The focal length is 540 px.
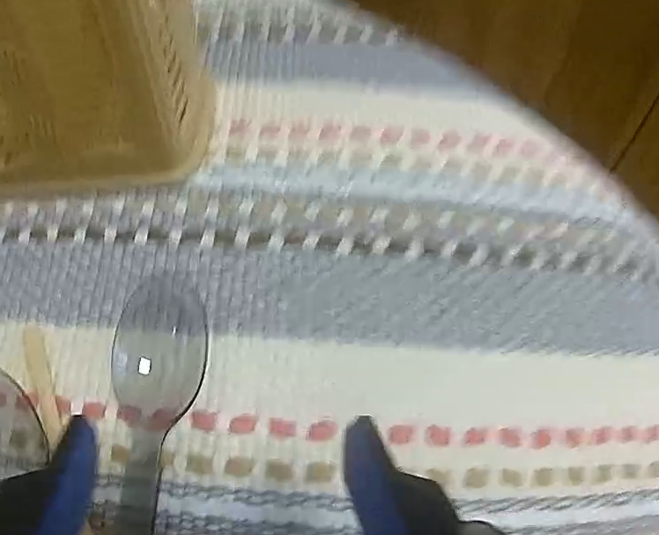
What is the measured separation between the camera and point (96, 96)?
0.178 meters

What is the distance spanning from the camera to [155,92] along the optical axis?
187 millimetres

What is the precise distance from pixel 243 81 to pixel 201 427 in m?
0.170

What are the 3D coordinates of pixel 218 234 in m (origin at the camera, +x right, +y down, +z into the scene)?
(-0.045, -0.013, 0.216)

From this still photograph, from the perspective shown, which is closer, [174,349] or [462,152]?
[174,349]

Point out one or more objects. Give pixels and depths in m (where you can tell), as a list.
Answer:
- striped cloth (446, 291): 0.215 m
- clear spoon (158, 363)

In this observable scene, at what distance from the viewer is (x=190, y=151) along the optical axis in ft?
0.755

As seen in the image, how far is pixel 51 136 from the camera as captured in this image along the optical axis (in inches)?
7.58

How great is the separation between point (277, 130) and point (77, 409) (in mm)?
150

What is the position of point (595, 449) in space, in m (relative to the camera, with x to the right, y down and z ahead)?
(0.110, 0.069, 0.191)

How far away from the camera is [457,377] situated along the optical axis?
0.651ft

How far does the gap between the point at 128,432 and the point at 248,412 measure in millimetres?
44

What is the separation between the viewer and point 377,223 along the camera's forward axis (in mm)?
226

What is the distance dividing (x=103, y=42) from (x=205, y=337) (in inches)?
4.39

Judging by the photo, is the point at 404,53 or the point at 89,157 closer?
the point at 89,157

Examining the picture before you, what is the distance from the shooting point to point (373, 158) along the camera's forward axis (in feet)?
0.797

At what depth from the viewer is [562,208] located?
0.797 feet

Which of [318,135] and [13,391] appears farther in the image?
[318,135]
